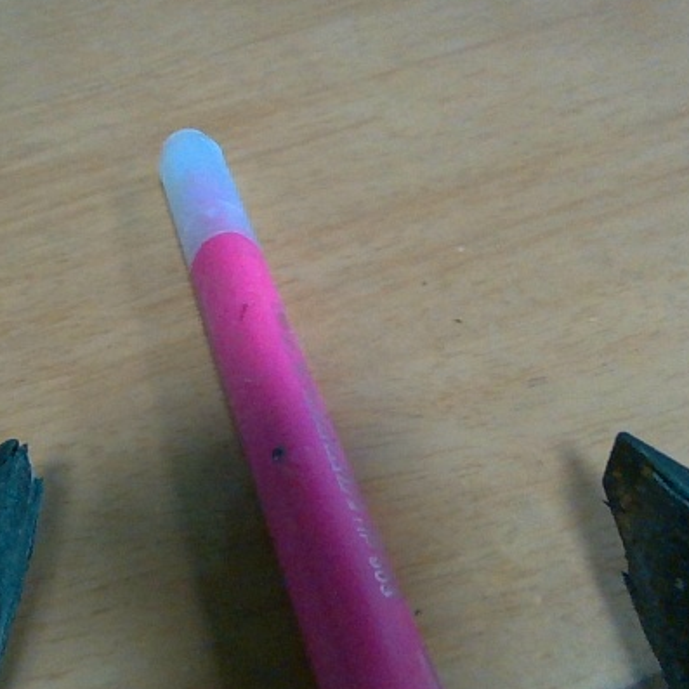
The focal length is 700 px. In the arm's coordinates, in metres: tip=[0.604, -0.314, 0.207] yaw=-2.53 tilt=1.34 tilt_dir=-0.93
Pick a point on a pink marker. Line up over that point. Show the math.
Pink marker: at (375, 675)
Where the gripper would land: (303, 481)
Offset right in the picture ≈ 0.007 m
Offset up in the picture ≈ -0.026 m
Picture right, in the arm's axes = (cos(yaw), sin(yaw)) = (cos(-2.53), sin(-2.53)) = (-0.819, -0.574)
Picture up, in the arm's axes = (-sin(yaw), cos(yaw)) = (0.574, -0.819)
Move = offset right · picture right + offset up · picture up = 0.007 · (-0.819, -0.574) + (-0.026) · (0.574, -0.819) = (-0.021, 0.017) m
Goal = tip + move = (0.604, -0.314) + (-0.021, 0.017) = (0.583, -0.297) m
Length of the move = √((-0.021)² + 0.017²) = 0.027 m
Lined up already (within 0.02 m)? 0.027 ≥ 0.02, so no
